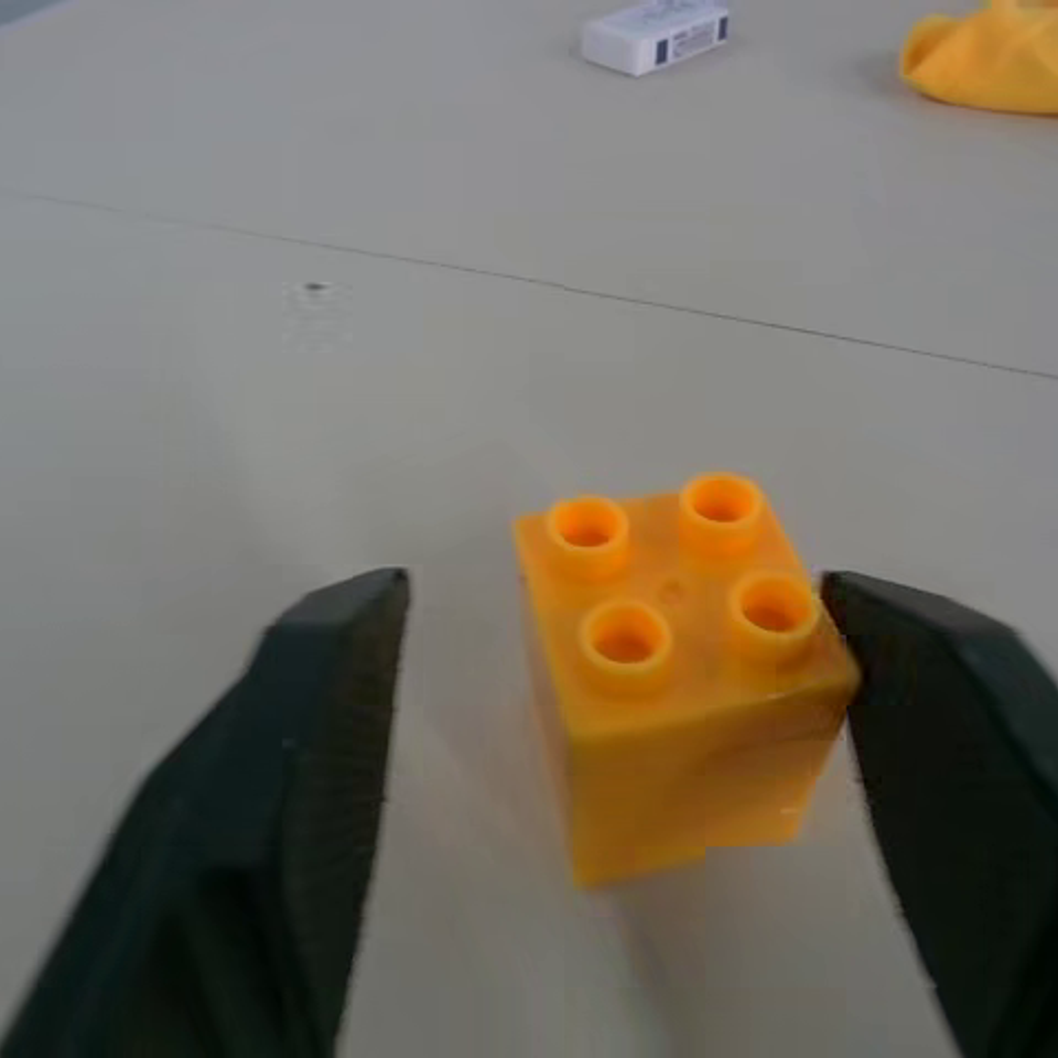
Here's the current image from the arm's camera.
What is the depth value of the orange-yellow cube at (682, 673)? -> Somewhere near 9.2 cm.
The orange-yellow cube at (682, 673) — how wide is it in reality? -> 3.3 cm
